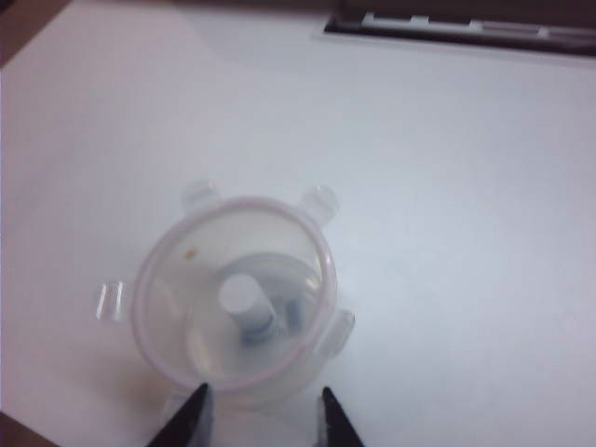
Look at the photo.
In this image, is the lid @ (235, 291) narrower than 70mm?
no

